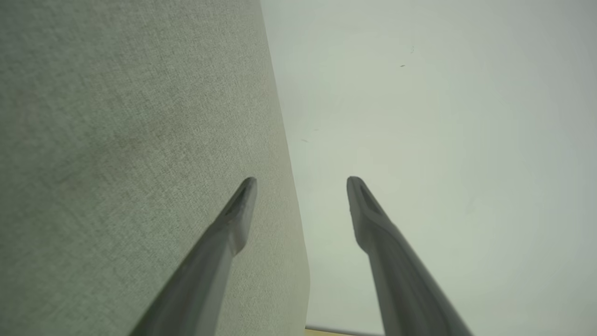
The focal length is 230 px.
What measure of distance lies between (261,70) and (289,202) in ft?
0.814

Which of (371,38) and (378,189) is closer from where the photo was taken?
(371,38)

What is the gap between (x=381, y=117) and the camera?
58.0cm

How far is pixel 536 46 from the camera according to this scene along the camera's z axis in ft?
1.467

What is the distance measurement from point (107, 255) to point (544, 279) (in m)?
1.187

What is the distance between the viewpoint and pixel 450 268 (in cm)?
83.3

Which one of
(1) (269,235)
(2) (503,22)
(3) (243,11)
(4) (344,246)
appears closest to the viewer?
(3) (243,11)

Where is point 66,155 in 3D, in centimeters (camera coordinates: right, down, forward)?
(-10.1, -1.0, 9.4)

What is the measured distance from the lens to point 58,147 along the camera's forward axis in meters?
0.091

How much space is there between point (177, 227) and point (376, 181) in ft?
2.006

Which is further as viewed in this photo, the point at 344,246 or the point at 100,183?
the point at 344,246

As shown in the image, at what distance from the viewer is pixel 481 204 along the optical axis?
658 millimetres

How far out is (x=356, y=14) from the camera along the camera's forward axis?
46.4cm

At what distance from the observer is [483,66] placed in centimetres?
48.6

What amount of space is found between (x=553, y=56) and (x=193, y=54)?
694 mm

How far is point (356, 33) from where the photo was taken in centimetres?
48.4

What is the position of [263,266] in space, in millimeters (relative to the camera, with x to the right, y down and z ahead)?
(-50, 119, 310)

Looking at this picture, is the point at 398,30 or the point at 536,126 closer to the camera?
the point at 398,30

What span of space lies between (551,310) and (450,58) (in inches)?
36.75

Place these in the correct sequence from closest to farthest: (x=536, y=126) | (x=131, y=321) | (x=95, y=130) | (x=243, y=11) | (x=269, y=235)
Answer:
(x=95, y=130)
(x=131, y=321)
(x=243, y=11)
(x=269, y=235)
(x=536, y=126)

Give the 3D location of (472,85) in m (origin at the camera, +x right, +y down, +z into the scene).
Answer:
(0.392, -0.214, 0.510)

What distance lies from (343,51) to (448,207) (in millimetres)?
552

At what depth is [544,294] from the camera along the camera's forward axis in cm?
78.8
